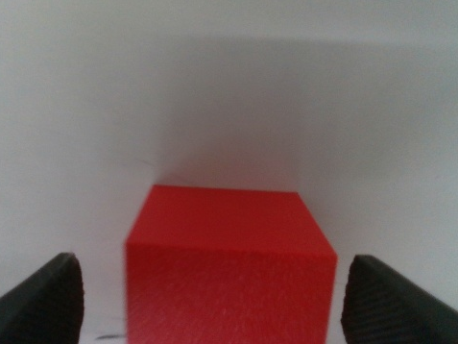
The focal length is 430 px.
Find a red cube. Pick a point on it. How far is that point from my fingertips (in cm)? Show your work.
Where the fingertips would meet: pixel (209, 290), depth ≈ 11.9 cm
Red cube: pixel (230, 256), depth ≈ 10.1 cm
Ahead = object depth − fingertip depth = 10.1 − 11.9 = -1.8 cm
Right of the fingertips ≈ 0.4 cm
Down from the fingertips ≈ -1.3 cm
Straight-line distance = √(ahead² + right² + down²) = √((-1.8)² + 0.4² + (-1.3)²) = 2.3 cm
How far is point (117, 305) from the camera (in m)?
0.16
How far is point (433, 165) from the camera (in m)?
0.14
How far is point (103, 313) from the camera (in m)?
0.16
